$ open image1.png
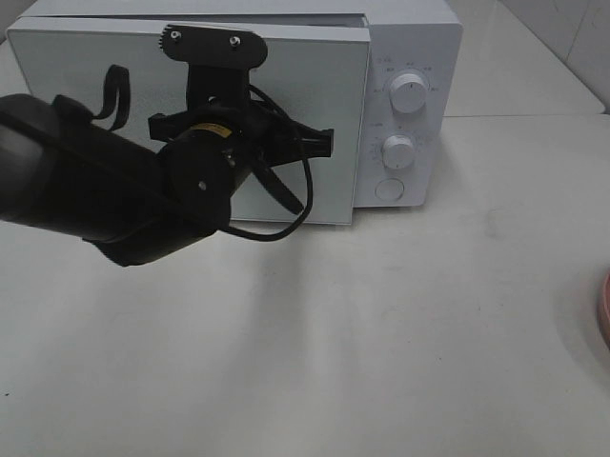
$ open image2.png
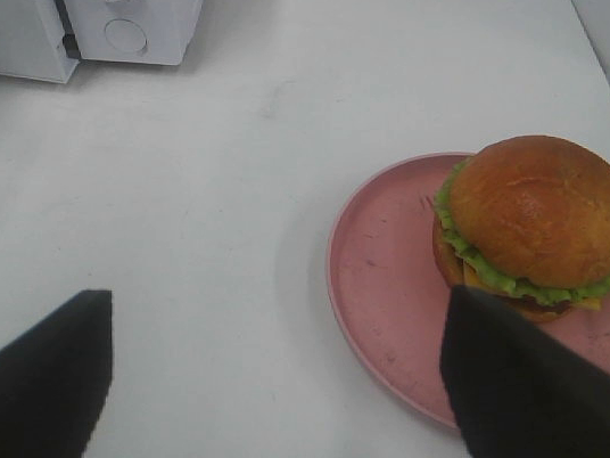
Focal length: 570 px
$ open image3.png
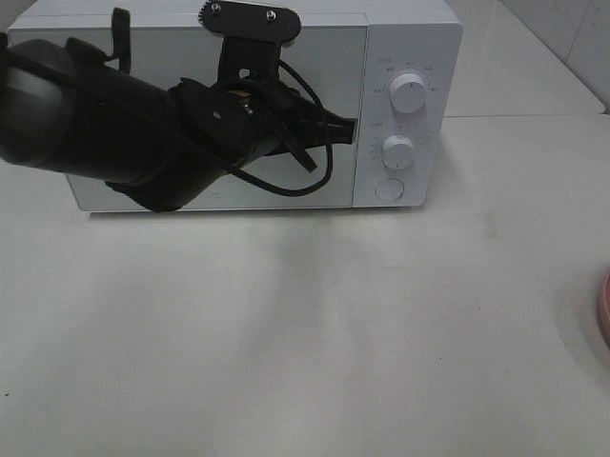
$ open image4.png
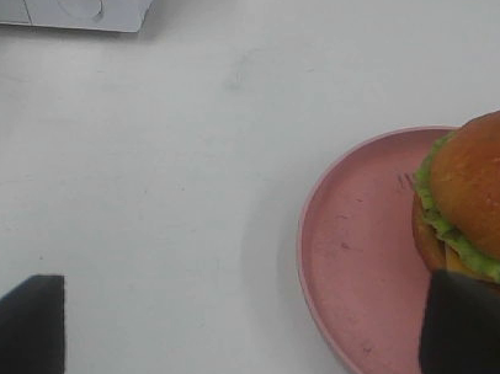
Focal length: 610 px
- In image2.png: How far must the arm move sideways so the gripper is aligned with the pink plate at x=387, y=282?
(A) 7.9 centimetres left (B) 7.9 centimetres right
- B
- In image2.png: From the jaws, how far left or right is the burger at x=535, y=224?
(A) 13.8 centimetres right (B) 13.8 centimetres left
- A
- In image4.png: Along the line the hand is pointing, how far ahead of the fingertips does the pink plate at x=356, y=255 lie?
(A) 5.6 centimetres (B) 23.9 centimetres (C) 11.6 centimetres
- B
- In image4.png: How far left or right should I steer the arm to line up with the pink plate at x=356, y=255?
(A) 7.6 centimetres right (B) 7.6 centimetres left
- A
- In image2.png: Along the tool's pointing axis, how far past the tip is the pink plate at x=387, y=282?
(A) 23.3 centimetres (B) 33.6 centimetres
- A
